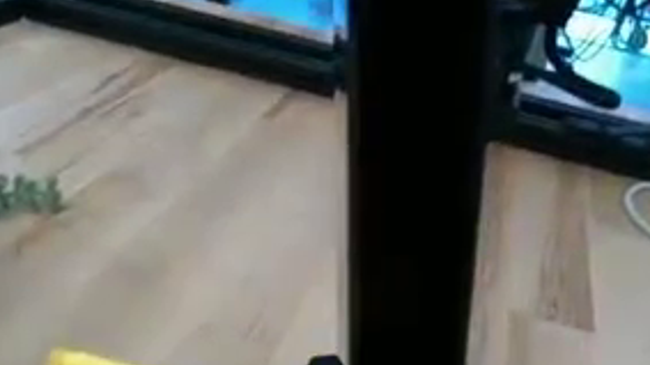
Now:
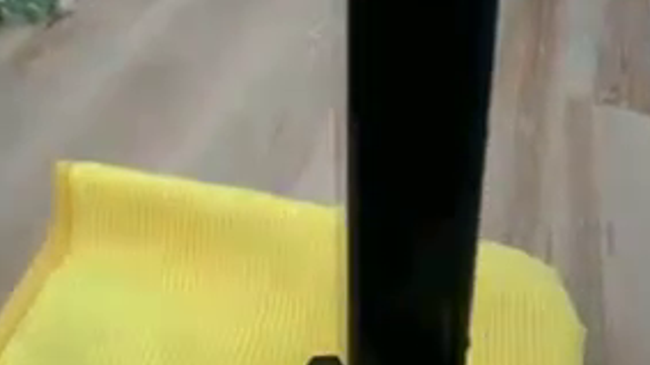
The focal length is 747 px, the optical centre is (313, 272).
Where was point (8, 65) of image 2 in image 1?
[10, 249]
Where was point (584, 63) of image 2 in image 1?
[527, 278]
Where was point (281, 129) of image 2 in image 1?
[253, 325]
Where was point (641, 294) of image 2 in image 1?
out of view
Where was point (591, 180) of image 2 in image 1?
out of view
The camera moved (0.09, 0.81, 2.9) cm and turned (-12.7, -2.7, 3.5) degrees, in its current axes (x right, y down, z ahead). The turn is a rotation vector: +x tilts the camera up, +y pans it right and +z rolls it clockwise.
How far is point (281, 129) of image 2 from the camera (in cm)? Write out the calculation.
In image 1: (253, 325)
Lens distortion: small
Corrected for the turn = (253, 325) rotated by (12.7, 2.7, -3.5) degrees = (286, 161)
Parallax in y = 161 − 129 = 32 px
Pixels from centre = 161 − 272 = -111 px
Depth = (focal length × move down − pixels from centre × move ahead) ÷ parallax = (747 × 0.81 − (-111) × 2.9) ÷ 32 = (605.07 − (-321.9)) ÷ 32 = 926.97 ÷ 32 = 29.0 cm
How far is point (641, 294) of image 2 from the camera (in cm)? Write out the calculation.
In image 1: out of view, so can't triangulate
Depth ≈ 23.6 cm
